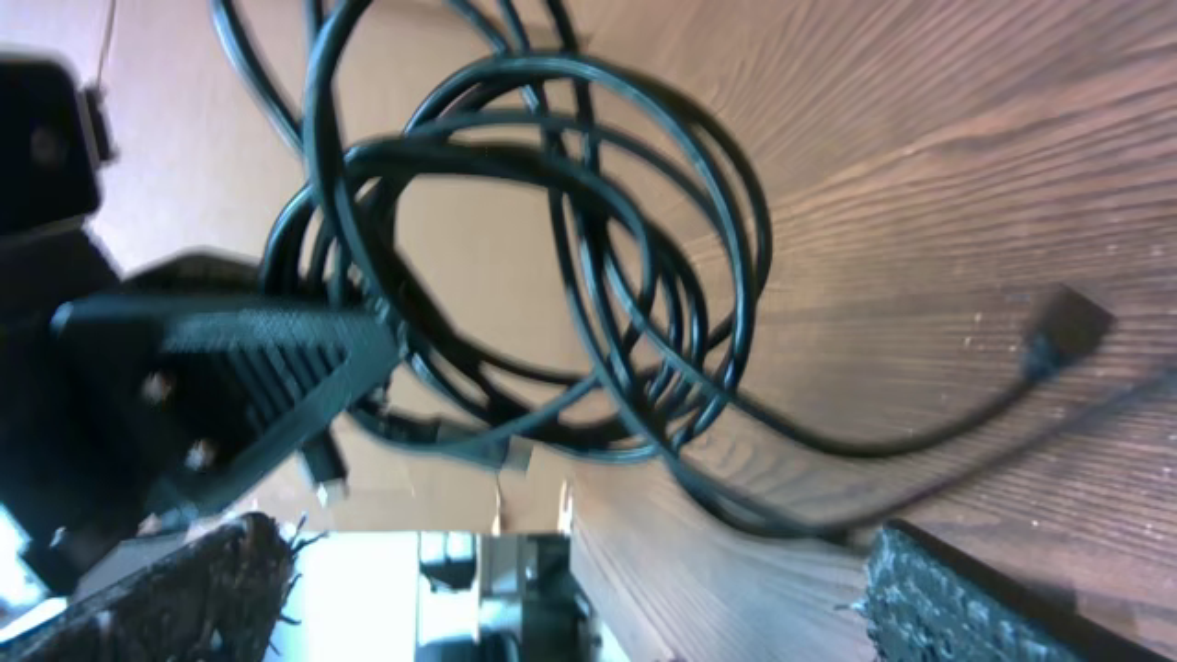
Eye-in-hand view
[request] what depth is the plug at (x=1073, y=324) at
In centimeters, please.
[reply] about 20.7 centimeters
